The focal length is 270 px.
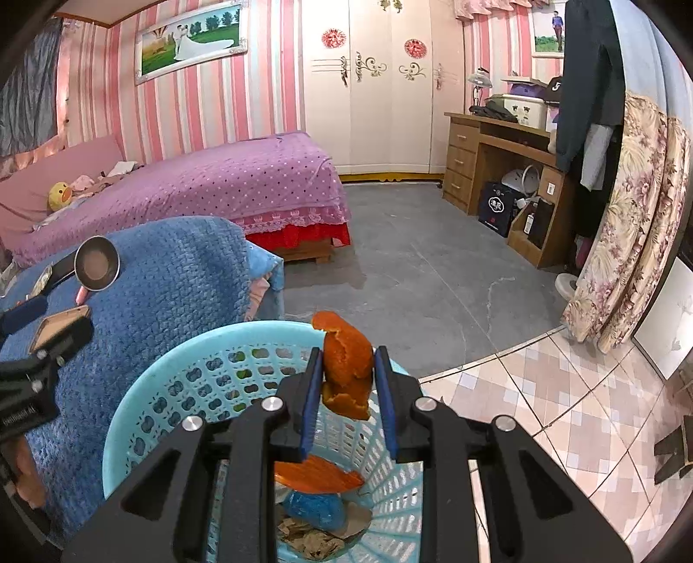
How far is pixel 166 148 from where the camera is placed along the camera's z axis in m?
2.170

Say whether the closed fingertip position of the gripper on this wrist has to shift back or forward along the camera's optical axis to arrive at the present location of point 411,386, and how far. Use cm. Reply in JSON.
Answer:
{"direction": "back", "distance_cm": 4.0}

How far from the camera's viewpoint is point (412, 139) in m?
2.207

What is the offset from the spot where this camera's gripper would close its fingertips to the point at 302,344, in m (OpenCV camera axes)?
(-0.040, 0.015, 0.095)

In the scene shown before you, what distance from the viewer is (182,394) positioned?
0.649 feet

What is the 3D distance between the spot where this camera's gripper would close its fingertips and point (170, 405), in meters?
0.185

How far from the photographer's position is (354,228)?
60.86 inches

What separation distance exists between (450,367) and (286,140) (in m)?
1.631

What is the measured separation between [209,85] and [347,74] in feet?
4.826

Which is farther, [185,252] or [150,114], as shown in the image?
[150,114]

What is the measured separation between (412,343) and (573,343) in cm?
69.3

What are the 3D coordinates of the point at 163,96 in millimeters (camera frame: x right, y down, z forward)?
(-1975, -2024, 1803)

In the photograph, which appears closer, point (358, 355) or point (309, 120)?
point (358, 355)

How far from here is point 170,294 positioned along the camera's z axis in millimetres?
278

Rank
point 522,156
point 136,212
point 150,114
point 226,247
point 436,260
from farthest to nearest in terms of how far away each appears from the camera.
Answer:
1. point 150,114
2. point 522,156
3. point 436,260
4. point 136,212
5. point 226,247

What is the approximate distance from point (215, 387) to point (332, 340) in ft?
0.602

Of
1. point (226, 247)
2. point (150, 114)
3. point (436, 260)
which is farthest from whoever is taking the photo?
point (150, 114)

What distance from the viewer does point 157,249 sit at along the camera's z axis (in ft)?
1.083

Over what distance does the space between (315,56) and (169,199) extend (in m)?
1.787

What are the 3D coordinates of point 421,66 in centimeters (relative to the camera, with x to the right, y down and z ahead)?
(68.5, -200.5, 177.4)

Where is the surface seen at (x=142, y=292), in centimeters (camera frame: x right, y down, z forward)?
(-25.0, 0.9, 25.7)

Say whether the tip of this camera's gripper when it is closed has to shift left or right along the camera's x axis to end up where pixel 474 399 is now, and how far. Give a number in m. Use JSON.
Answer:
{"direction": "right", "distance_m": 0.365}

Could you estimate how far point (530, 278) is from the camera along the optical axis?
3.674ft

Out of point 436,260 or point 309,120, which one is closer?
point 436,260

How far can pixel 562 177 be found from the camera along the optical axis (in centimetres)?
88.9

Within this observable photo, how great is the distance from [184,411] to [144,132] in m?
3.293

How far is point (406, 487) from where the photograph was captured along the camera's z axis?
0.166 m
